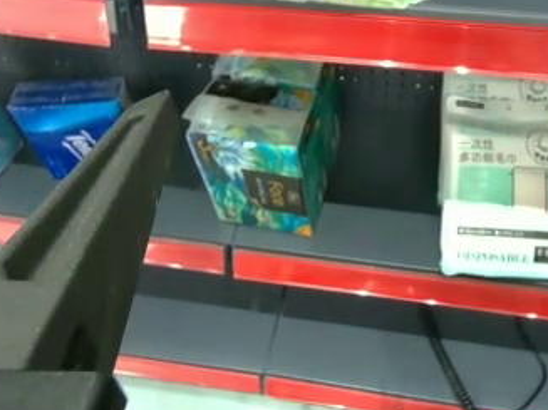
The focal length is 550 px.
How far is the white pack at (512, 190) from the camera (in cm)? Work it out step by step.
Actual size ≈ 22.2 cm
Endpoints: (510, 276), (515, 101)
Size in pixels = sqrt((515 - 510)^2 + (276 - 101)^2) = 175 px
Depth = focal length * actual size / size in pixels = 550 * 22.2 / 175 = 69.8 cm
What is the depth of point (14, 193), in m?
0.742
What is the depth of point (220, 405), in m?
0.999
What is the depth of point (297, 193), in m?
0.636
